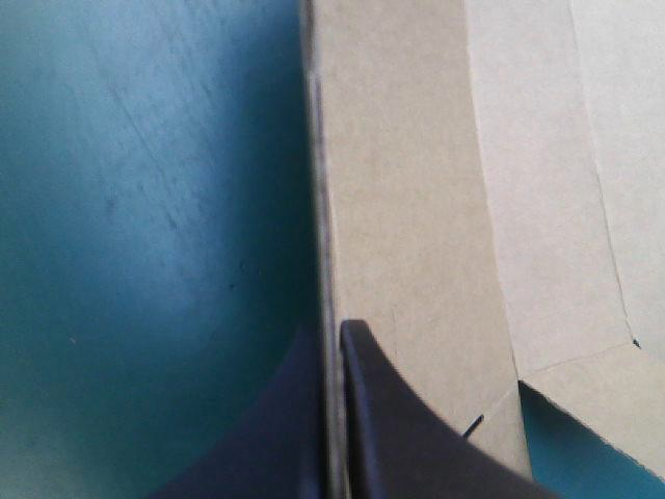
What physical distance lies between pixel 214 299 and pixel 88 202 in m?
0.09

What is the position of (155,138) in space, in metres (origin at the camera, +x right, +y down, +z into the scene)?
(-0.103, -0.051, 0.308)

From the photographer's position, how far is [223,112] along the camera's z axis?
1.054ft

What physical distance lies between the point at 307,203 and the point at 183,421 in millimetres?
142

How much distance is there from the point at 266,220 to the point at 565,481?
24.0cm

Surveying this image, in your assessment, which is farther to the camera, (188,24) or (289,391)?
(188,24)

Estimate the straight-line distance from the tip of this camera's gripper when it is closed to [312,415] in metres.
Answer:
0.04

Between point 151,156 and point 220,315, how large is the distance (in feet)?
0.34

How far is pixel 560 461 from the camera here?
31.5cm

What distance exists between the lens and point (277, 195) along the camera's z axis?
1.044 ft

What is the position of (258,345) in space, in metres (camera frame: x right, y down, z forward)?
(-0.041, 0.070, 0.297)

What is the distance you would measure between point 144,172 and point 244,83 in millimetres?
84

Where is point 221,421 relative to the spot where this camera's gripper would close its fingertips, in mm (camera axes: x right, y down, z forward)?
(-60, 77, 164)

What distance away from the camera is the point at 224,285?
300mm

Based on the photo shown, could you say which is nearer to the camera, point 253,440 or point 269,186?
point 253,440

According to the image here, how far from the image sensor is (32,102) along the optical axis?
0.972 feet

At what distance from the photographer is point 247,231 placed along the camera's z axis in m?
0.31

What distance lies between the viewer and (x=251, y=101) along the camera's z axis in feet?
1.07

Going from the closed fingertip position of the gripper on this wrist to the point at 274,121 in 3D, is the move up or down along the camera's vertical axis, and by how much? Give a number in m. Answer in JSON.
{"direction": "up", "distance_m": 0.097}

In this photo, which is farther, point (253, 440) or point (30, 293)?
point (30, 293)

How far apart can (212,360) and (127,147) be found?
0.13 meters

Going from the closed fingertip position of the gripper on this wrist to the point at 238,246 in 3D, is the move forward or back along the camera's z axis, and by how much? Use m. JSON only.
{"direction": "forward", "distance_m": 0.186}

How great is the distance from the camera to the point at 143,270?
29.2 cm

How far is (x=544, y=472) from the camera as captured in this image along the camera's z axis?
31.1 centimetres

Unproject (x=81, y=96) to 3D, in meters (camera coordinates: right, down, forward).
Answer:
(-0.144, -0.075, 0.303)
